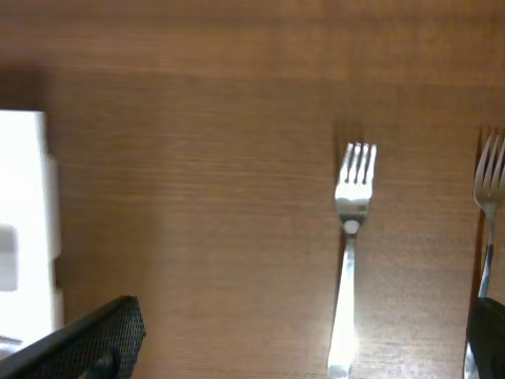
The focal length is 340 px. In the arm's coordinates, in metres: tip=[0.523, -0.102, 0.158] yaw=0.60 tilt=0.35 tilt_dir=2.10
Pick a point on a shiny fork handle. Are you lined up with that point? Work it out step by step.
Shiny fork handle: pixel (343, 337)
Where the gripper would land: (297, 217)
Error right in the picture ≈ 0.037 m
Error up in the picture ≈ -0.096 m
Picture right, in the arm's axes = (cos(yaw), sin(yaw)) = (cos(0.60), sin(0.60)) = (0.825, 0.565)
Picture up, in the arm's axes = (-sin(yaw), cos(yaw)) = (-0.565, 0.825)
Move = error right * picture right + error up * picture up = 0.037 * (0.825, 0.565) + (-0.096) * (-0.565, 0.825) = (0.085, -0.058) m
Goal = tip + move = (0.523, -0.102) + (0.085, -0.058) = (0.608, -0.160) m
Distance to move = sqrt(0.085^2 + (-0.058)^2) = 0.103 m
Lined up (within 0.02 m)? 0.103 >= 0.02, so no
